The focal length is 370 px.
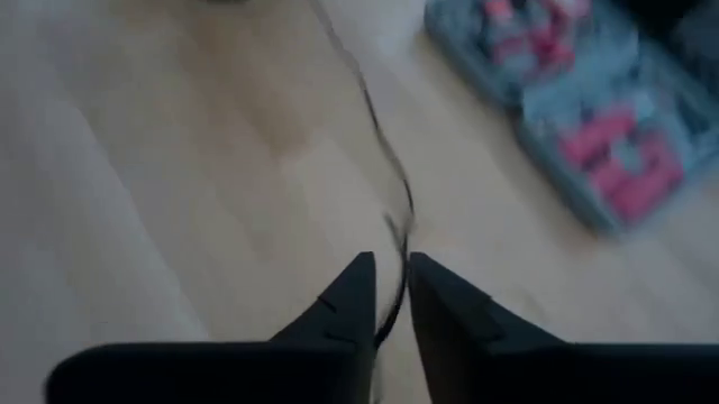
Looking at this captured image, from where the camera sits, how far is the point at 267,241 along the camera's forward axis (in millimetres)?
218

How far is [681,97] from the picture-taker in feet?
1.10

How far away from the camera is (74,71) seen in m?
0.24

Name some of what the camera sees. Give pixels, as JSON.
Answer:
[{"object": "cord", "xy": [410, 207]}]

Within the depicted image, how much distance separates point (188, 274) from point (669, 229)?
13.71 inches

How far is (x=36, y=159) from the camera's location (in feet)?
0.69

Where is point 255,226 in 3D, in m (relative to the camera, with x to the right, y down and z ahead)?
(-0.065, 0.013, 0.221)

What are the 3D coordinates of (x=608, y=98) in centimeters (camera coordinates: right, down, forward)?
(20.9, -9.1, 31.0)

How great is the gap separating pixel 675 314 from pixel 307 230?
0.862 ft

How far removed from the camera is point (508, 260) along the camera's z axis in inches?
9.69

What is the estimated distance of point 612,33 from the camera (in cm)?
35.5

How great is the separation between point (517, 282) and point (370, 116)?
15.6 centimetres

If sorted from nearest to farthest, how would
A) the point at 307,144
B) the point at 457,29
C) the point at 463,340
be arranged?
the point at 463,340
the point at 307,144
the point at 457,29

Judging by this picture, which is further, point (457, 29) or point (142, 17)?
point (457, 29)

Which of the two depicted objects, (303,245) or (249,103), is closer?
(303,245)

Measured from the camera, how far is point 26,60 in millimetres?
236

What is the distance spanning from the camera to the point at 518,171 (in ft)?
0.92

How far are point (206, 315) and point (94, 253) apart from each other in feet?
0.23
